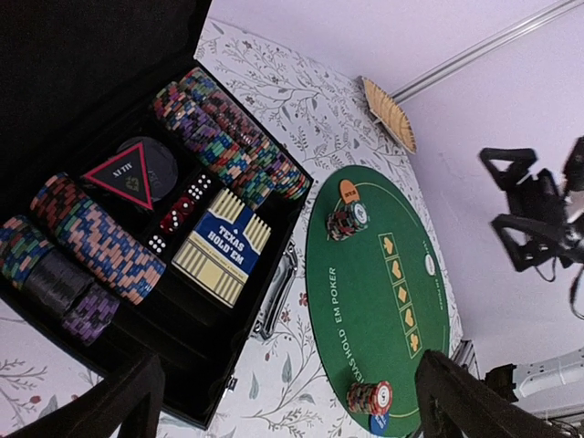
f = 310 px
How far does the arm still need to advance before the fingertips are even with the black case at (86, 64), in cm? Around 12.8 centimeters to go.
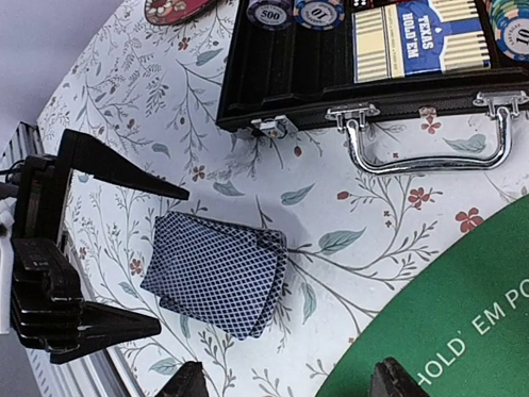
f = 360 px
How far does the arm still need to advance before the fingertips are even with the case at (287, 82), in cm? Around 20.4 centimeters to go.
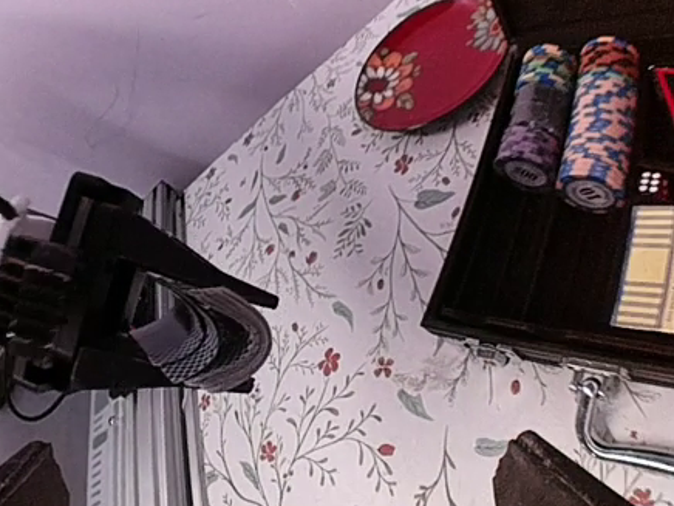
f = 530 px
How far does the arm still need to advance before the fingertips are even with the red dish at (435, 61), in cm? Around 38.4 centimeters to go.
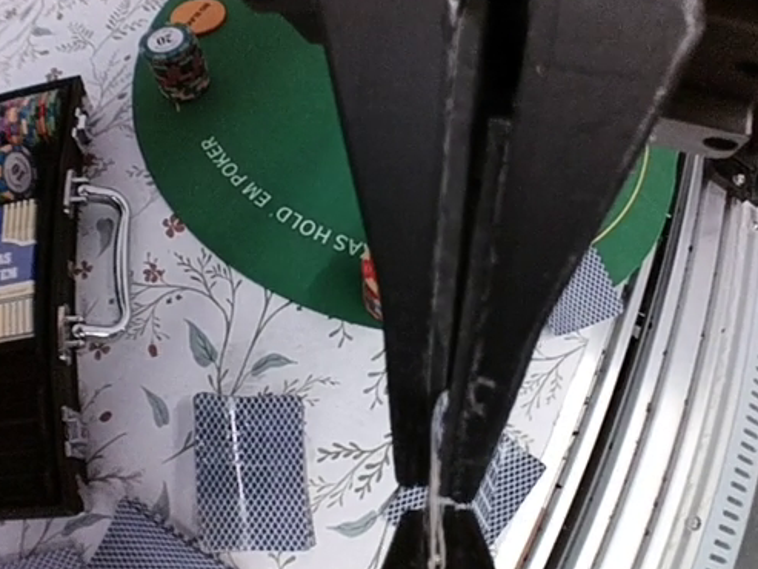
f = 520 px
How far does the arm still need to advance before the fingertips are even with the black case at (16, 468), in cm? Around 8.4 centimeters to go.
